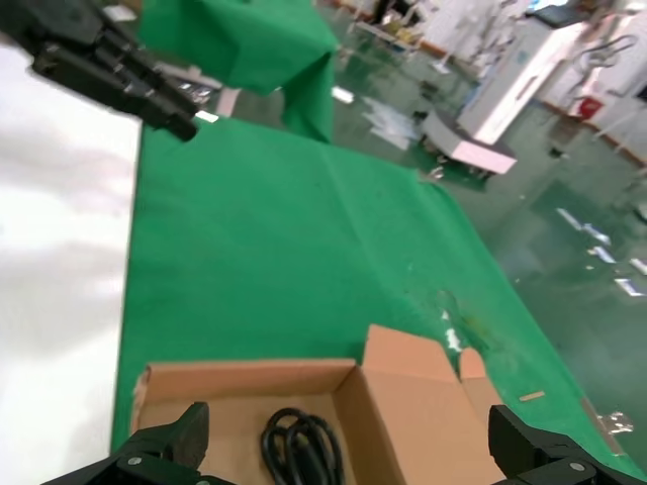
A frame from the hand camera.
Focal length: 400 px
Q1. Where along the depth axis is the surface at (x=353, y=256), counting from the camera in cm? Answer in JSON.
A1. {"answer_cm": 54}

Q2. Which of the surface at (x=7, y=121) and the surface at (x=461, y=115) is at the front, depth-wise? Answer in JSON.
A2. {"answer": "surface at (x=7, y=121)"}

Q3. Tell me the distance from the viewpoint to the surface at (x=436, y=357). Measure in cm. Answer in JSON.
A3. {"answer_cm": 45}

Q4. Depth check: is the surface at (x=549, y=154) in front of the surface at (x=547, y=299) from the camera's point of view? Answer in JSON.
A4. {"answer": false}

